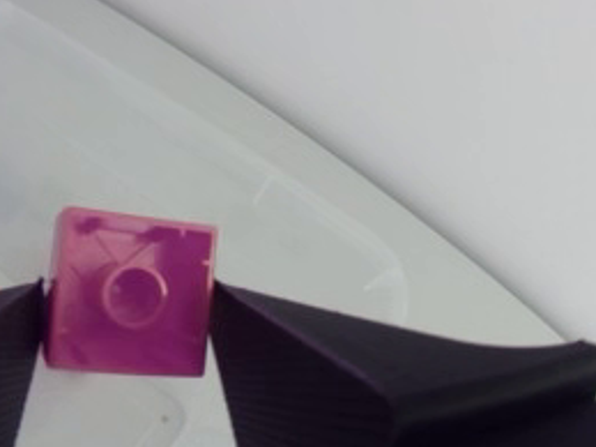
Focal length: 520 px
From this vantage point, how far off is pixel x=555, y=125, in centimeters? 41.7 cm
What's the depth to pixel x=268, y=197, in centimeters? 19.9 cm
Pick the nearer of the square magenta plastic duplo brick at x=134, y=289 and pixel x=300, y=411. pixel x=300, y=411
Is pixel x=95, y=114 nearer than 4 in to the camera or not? no
